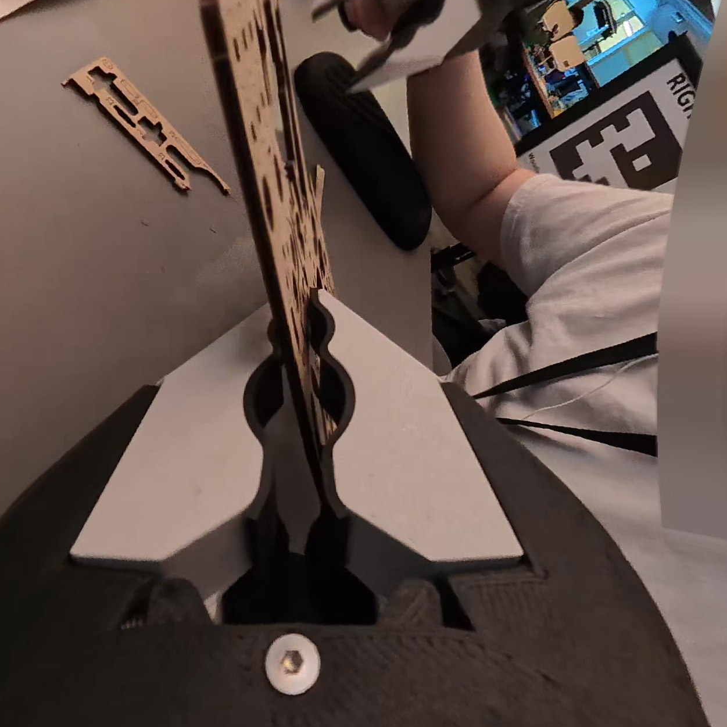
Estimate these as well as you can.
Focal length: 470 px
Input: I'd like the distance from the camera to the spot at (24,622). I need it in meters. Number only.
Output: 0.055
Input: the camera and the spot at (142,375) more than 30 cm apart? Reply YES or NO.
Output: NO
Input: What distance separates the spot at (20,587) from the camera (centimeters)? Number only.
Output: 5.8
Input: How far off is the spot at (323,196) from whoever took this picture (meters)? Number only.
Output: 0.338
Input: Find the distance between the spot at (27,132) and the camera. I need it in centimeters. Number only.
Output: 15.9
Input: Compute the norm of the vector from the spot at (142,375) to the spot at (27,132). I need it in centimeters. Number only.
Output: 10.3
